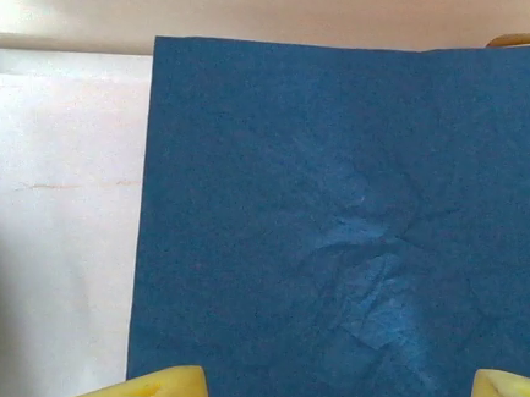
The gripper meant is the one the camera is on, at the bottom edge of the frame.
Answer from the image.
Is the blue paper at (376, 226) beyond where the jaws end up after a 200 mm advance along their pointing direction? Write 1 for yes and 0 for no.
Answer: 0
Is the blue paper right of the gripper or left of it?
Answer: right
